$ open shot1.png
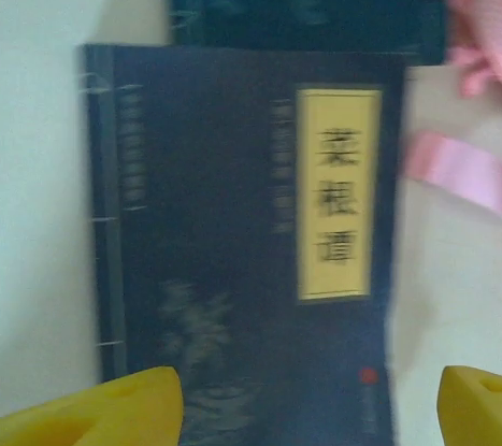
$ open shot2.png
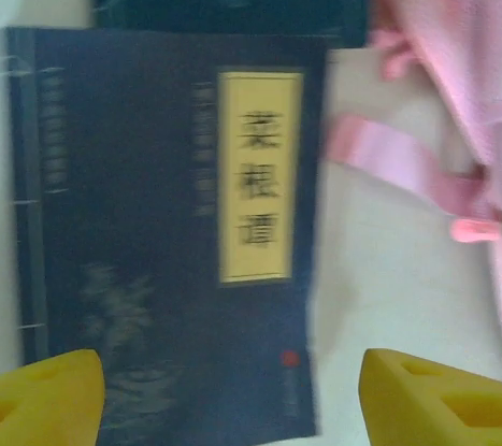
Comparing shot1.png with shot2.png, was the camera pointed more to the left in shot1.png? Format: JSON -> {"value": "yes"}
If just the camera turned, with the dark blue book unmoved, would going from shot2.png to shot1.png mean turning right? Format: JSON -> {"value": "no"}
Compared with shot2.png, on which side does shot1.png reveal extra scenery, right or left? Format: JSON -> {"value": "left"}
